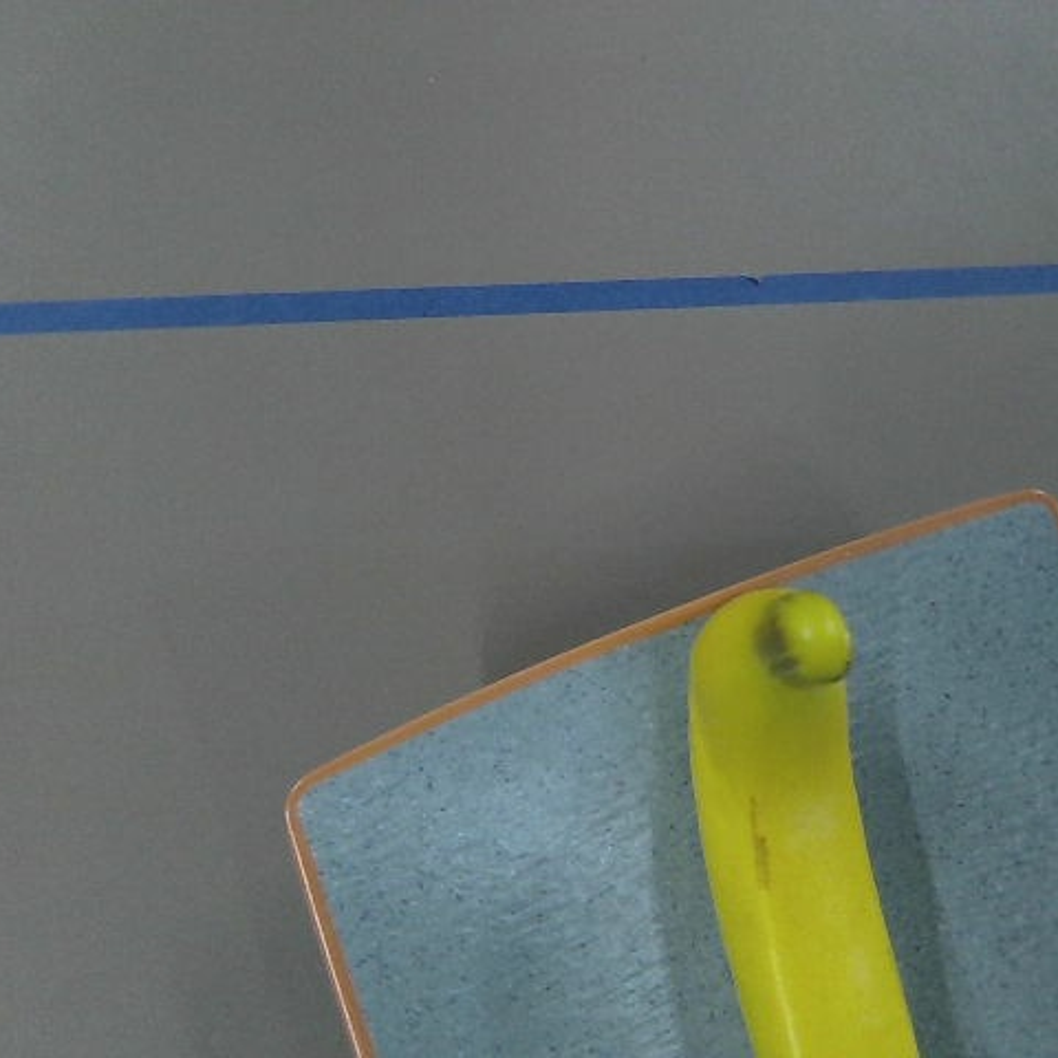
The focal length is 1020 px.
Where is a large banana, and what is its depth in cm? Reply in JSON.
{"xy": [768, 710], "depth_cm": 21.8}
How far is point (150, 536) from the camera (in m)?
0.31
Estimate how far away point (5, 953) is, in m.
0.29
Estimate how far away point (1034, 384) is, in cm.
33.7
